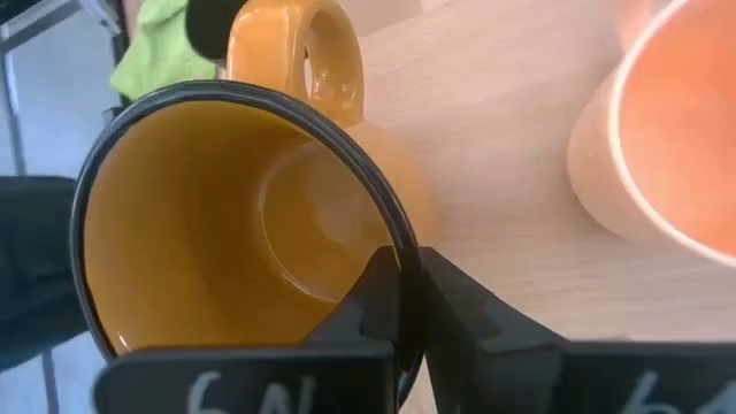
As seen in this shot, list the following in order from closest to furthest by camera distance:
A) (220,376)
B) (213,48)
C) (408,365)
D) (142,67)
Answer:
(220,376) → (408,365) → (213,48) → (142,67)

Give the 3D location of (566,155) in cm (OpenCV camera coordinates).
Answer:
(10.5, -2.7, 19.5)

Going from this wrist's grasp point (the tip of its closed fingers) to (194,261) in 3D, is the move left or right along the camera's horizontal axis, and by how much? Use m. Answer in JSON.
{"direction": "left", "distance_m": 0.072}

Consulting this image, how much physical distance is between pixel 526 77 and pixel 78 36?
0.61 m

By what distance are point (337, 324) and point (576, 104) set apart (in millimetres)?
189

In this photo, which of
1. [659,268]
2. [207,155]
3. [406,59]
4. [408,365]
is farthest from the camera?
[406,59]

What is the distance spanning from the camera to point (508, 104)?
205mm

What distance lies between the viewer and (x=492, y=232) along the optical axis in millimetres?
204

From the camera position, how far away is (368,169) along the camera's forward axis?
0.275ft

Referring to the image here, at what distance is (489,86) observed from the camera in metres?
0.21

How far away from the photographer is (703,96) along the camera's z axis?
6.96 inches

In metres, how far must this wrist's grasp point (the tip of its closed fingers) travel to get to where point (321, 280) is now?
0.05

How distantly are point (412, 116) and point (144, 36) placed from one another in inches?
16.76

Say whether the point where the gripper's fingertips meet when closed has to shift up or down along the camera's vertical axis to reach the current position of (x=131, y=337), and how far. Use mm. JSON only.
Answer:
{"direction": "down", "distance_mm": 21}

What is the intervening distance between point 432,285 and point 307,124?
0.145ft

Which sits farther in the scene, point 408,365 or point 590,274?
point 590,274

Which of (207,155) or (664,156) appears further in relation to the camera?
(664,156)

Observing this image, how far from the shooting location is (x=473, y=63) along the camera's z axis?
21.2cm

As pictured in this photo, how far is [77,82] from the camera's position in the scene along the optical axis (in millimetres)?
517

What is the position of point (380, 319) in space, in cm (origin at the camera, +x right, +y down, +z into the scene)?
(0.2, 1.9, 6.5)

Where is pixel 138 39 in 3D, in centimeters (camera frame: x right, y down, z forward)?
(-28.9, -21.4, 47.1)

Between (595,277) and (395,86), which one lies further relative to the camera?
(395,86)

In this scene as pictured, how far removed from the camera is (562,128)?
196 millimetres

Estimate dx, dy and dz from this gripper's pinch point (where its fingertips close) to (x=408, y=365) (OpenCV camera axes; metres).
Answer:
(0.000, 0.019, -0.021)

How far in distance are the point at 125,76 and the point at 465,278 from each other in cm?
54.6

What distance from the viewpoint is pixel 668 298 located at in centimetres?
17.8

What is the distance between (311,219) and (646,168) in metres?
0.17
